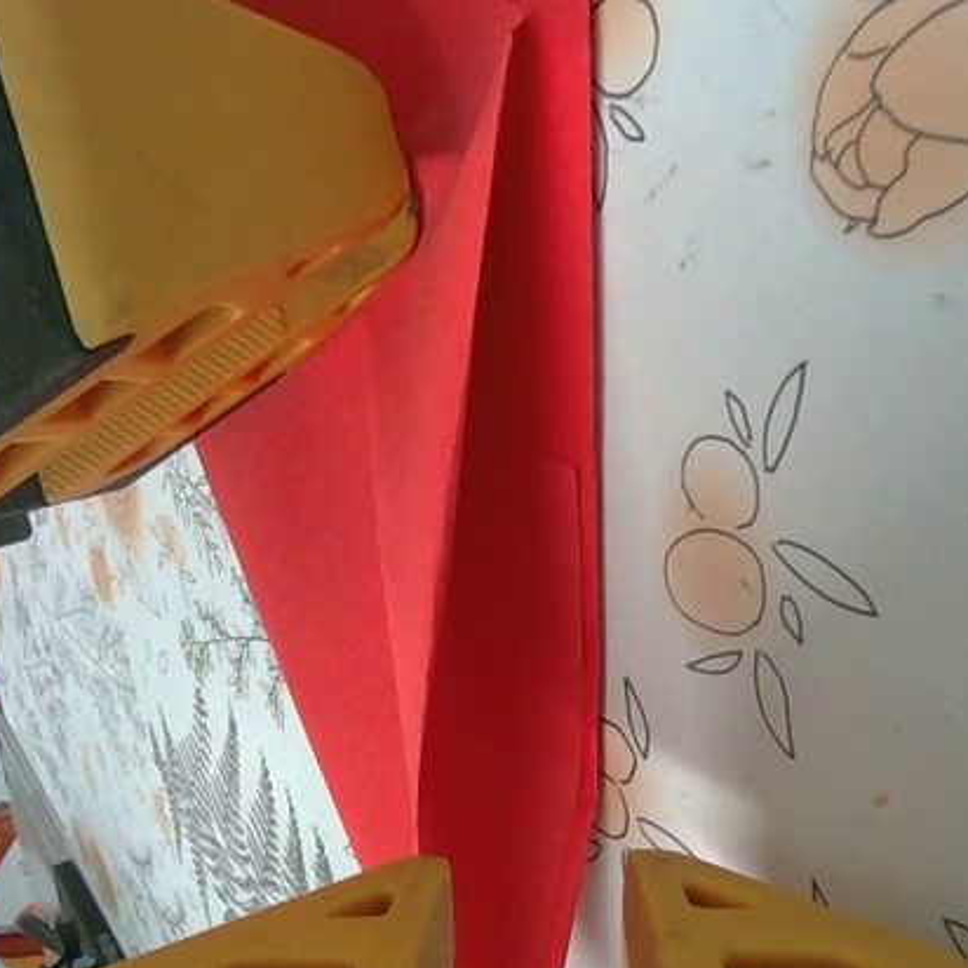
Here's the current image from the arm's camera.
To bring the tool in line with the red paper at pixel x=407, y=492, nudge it left.
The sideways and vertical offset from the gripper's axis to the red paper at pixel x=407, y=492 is 1 in to the left and 1 in up.
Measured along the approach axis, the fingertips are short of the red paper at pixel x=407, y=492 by 2 in.
